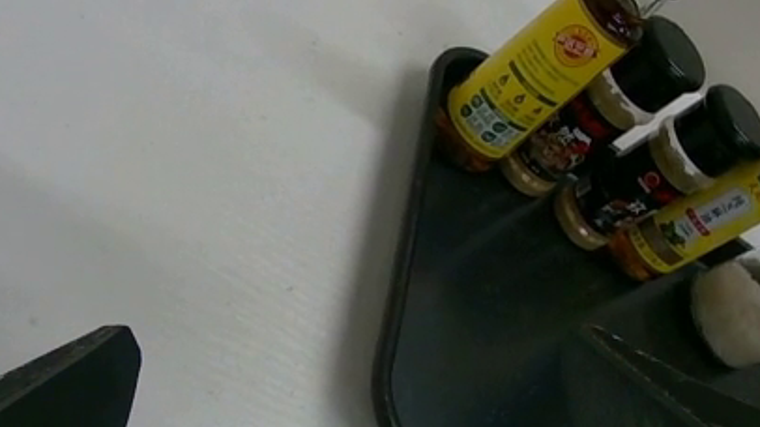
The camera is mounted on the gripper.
[INFO] the tray at (493, 287) offset left or right (centimeters): 6.4 right
[INFO] side shift to align with the round dark cap at (659, 68) (centimeters): 13.3 right
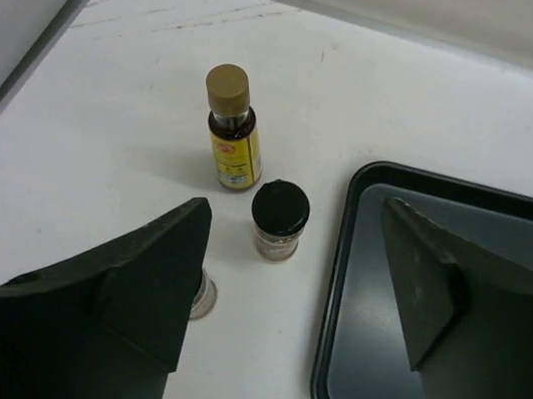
[INFO] the slim brown bottle at (232, 117) offset left or right (centimeters): 4.8 left
[INFO] side shift to align with the round dark cap at (279, 204) (centimeters): 1.4 left
